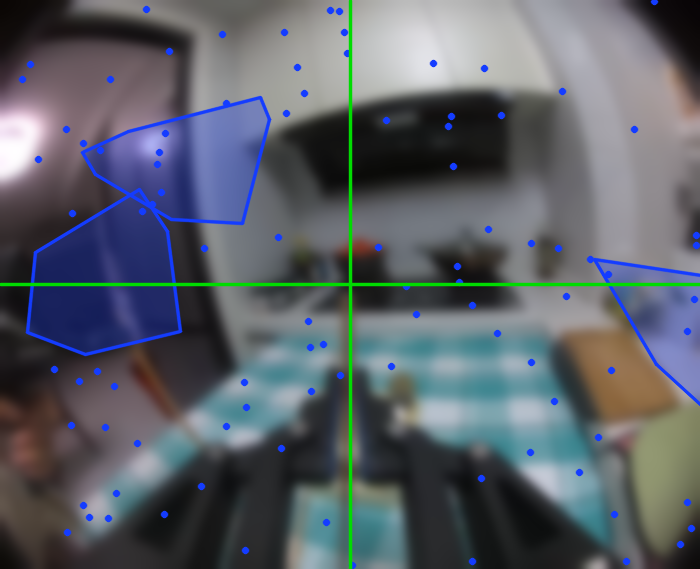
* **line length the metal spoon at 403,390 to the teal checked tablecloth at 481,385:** 27.6 cm.
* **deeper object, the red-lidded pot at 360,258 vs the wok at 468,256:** The red-lidded pot.
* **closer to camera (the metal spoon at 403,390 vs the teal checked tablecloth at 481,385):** The metal spoon.
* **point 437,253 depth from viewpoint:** 76.1 cm.
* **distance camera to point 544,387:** 44.3 cm.
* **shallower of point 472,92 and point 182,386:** Point 472,92.
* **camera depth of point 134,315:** 132.1 cm.
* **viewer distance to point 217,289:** 89.3 cm.
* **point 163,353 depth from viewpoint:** 126.9 cm.
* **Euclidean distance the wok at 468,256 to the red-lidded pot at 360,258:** 39.7 cm.
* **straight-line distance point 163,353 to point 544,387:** 169.2 cm.
